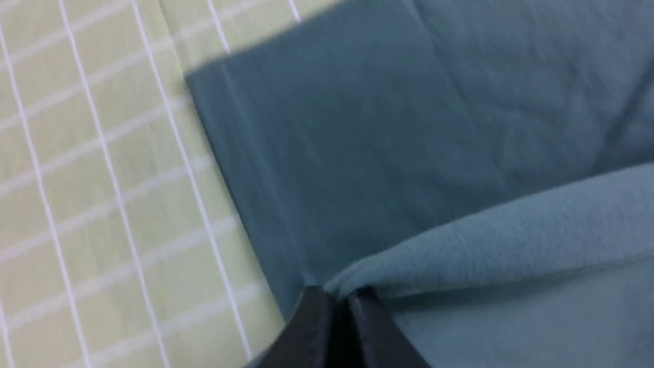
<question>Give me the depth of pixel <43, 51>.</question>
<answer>363 mm.</answer>
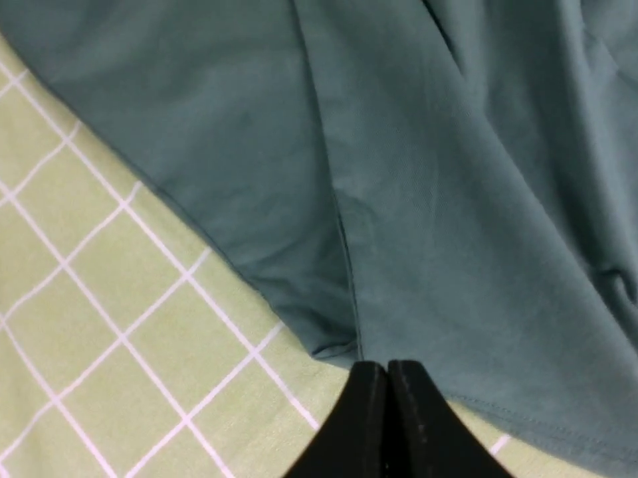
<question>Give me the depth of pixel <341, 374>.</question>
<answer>251 mm.</answer>
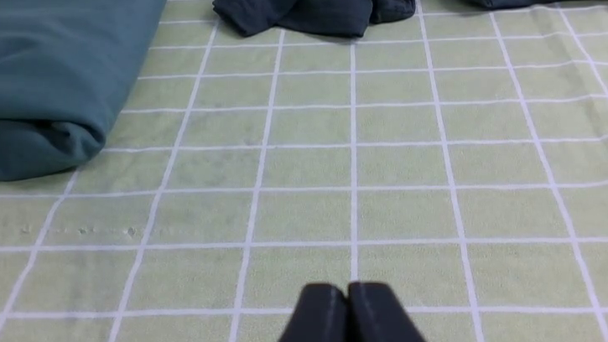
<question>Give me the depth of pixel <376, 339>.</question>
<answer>95 mm.</answer>
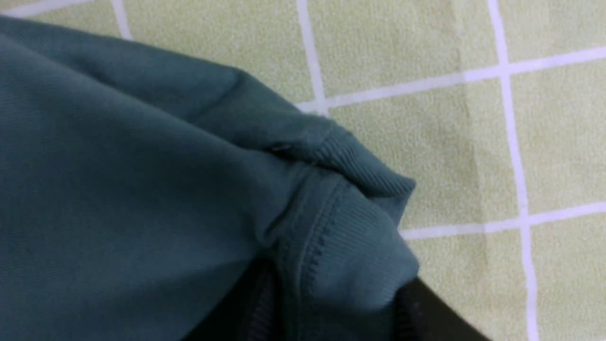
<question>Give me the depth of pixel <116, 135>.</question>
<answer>118 mm.</answer>
